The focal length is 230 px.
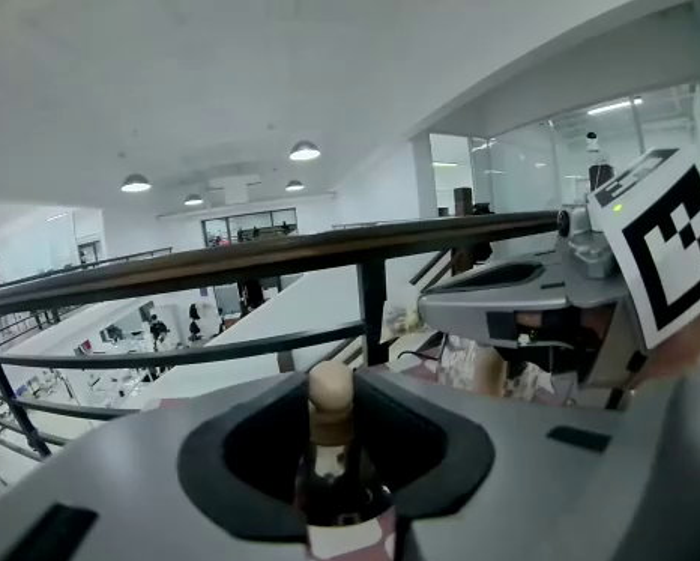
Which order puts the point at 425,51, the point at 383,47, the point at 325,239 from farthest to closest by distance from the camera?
1. the point at 383,47
2. the point at 425,51
3. the point at 325,239

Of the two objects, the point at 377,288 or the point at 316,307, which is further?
the point at 316,307

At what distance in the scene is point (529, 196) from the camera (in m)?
3.084

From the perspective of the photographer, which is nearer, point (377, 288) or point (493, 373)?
point (493, 373)

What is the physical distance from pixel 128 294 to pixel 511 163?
186.66 inches

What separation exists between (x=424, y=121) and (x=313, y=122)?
99.68 inches

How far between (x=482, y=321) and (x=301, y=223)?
693.4cm

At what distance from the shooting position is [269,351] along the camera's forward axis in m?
0.486

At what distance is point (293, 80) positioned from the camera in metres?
2.618

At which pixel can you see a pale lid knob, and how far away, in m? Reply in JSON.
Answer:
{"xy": [329, 393], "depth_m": 0.103}

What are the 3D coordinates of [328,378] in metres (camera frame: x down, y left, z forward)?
(0.047, 0.010, 0.106)

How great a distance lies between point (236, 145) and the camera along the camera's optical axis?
399.7 centimetres

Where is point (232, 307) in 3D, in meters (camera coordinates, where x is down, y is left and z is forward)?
(0.913, 3.660, 6.544)

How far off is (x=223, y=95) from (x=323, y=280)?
3.397m

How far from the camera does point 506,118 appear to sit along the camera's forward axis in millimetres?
2714

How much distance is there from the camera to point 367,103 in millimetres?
2992

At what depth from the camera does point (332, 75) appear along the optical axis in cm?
266.2

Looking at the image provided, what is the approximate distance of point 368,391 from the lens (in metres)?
0.099
